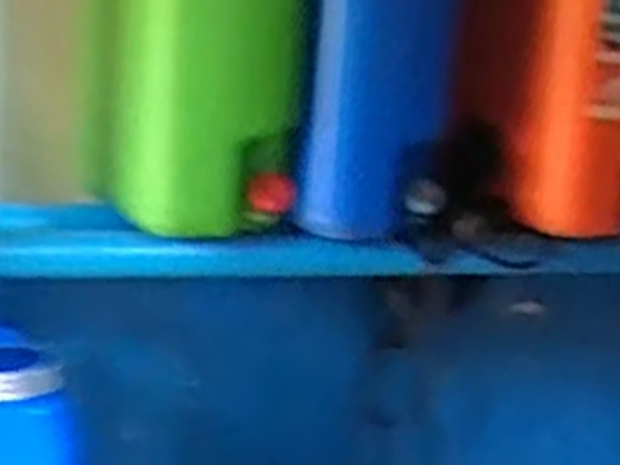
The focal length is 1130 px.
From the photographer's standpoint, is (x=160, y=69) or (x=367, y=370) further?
(x=367, y=370)

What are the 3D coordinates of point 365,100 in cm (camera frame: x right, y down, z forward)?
(5.8, -13.6, 117.2)

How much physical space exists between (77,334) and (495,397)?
63.9 cm

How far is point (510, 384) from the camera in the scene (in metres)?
1.669

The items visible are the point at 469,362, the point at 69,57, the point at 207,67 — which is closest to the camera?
the point at 207,67

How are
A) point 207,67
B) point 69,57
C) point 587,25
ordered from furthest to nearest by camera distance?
point 69,57, point 587,25, point 207,67

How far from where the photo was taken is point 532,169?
132.1 cm

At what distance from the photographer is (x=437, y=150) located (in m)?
1.234

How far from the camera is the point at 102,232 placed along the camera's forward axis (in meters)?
1.169

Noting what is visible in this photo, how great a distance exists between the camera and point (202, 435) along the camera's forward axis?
1511mm

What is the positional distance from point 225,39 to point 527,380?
0.791m

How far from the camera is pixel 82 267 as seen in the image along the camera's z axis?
113.3 cm

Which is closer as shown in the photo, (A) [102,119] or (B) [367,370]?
(A) [102,119]

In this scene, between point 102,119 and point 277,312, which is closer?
point 102,119

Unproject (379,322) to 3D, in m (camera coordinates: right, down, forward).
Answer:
(0.092, 0.120, 1.513)

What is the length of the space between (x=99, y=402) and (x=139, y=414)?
0.055 meters

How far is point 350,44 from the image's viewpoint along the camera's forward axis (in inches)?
45.94

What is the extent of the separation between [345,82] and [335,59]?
27 mm

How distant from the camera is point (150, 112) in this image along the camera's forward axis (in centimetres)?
113.7

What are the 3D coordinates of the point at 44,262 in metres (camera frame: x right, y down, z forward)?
(-0.265, 0.030, 1.134)

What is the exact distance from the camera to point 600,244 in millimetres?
1327

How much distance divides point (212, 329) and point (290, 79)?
16.24 inches
